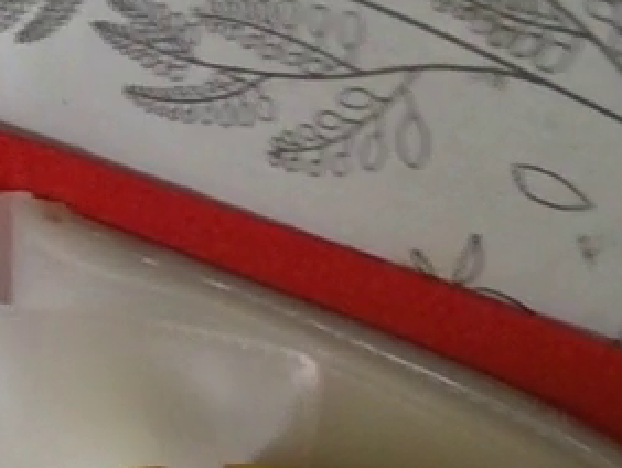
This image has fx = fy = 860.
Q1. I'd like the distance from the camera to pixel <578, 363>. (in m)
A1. Somewhere near 0.079 meters.

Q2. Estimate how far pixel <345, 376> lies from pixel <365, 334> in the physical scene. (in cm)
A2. About 0.5 centimeters, straight-line.

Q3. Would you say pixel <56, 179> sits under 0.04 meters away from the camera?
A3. nope

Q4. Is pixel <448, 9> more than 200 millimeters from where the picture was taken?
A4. nope

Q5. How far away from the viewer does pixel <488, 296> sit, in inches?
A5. Depth: 3.3 inches.

